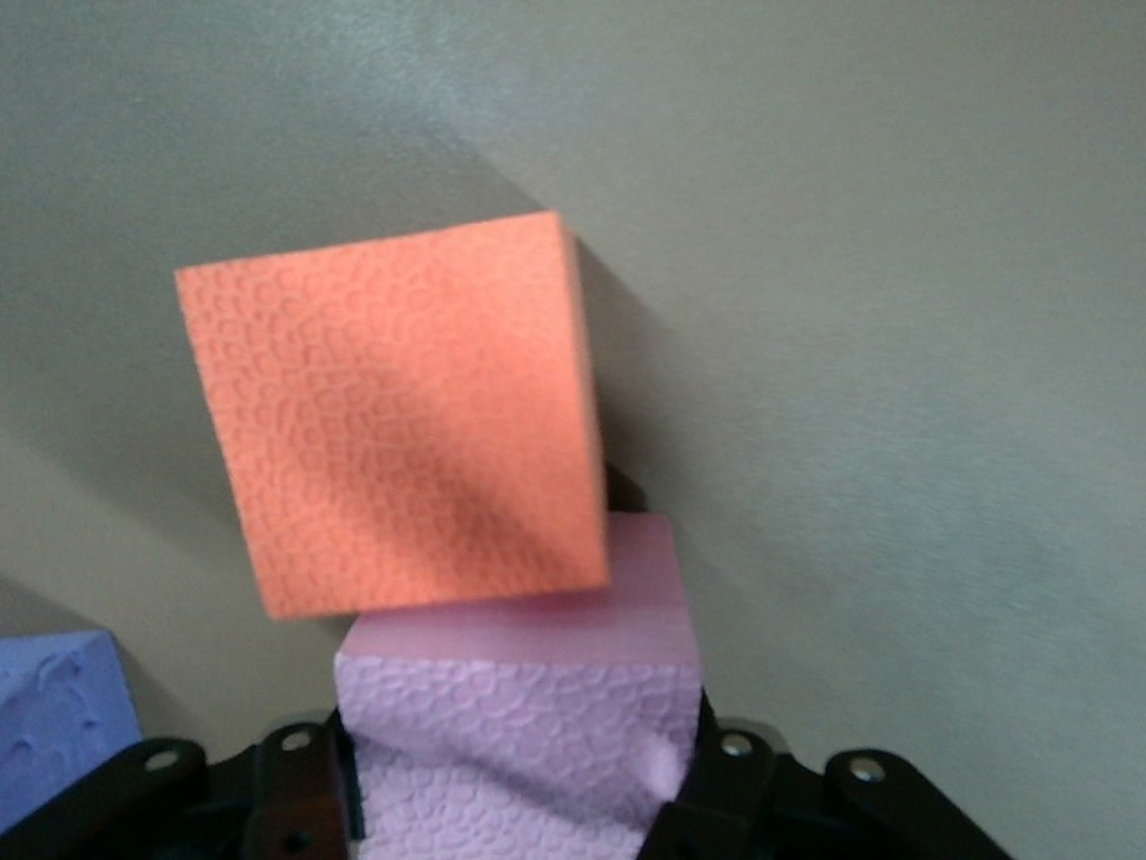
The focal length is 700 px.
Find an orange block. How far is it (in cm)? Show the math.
Pixel: (400, 389)
Edge pixels: (225, 453), (591, 396)
Size in the image = √((591 - 225)² + (453 - 396)²) = 370 px
True size ≈ 5.9 cm
Depth = focal length × true size / size in the image = 700 × 5.9 / 370 = 11.2 cm
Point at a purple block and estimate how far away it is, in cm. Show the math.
Pixel: (520, 726)
Edge pixels: (348, 726), (699, 673)
Size in the image = √((699 - 348)² + (726 - 673)²) = 355 px
True size ≈ 6.1 cm
Depth = focal length × true size / size in the image = 700 × 6.1 / 355 = 12.0 cm
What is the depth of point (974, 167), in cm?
15.2
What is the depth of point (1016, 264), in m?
0.16
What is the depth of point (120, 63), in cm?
15.5
